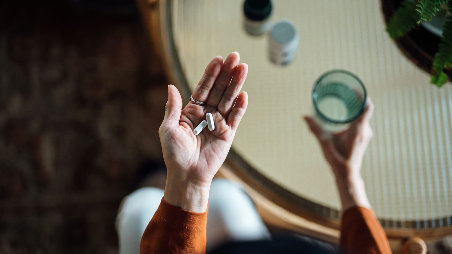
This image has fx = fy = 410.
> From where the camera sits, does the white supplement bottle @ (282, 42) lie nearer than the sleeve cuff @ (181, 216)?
no
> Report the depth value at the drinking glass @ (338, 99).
It's roughly 671 mm from the lens.
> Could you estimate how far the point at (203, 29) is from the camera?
Somewhere near 740 mm.
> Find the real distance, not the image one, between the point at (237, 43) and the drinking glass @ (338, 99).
The distance is about 206 mm.
